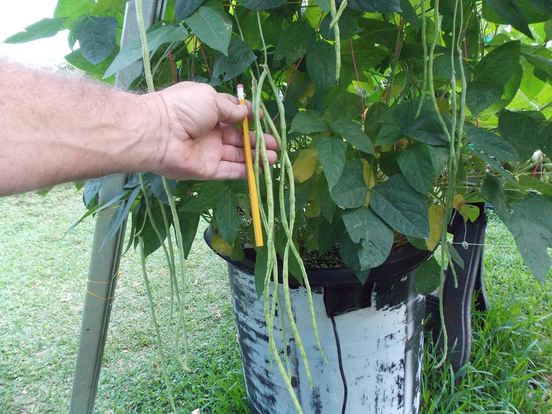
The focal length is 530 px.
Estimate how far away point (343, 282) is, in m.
0.851
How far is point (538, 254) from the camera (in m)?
0.661
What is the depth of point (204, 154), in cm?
76.4
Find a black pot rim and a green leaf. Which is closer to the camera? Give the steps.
Black pot rim: pixel (340, 275), depth ≈ 85.0 cm
Green leaf: pixel (152, 46), depth ≈ 61.1 cm
Depths: 61.1 < 85.0
Closer to the camera: green leaf
